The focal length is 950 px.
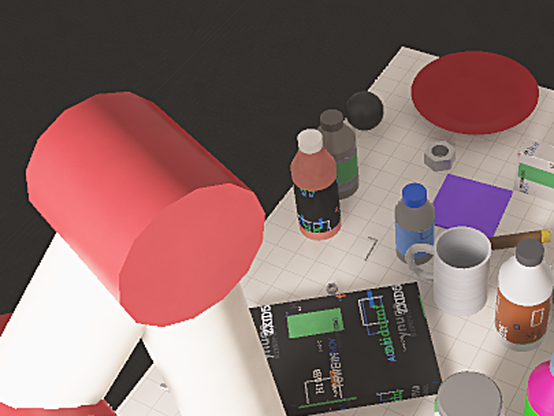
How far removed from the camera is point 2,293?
2305 mm

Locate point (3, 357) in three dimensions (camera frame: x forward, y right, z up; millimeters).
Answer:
(612, -171, -94)

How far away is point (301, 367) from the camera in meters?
1.09

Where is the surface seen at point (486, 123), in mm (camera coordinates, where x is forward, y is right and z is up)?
(1357, 303, 122)

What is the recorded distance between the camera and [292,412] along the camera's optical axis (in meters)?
1.07

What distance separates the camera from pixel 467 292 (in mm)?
1106

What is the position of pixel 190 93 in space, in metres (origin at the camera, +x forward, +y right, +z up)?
(2.728, -0.243, 0.325)

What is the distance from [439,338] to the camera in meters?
1.12

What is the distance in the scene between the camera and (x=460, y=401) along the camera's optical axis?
912 millimetres

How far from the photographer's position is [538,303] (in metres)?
1.03

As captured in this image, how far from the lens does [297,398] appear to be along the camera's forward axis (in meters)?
1.07

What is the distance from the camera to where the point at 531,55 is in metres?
2.68
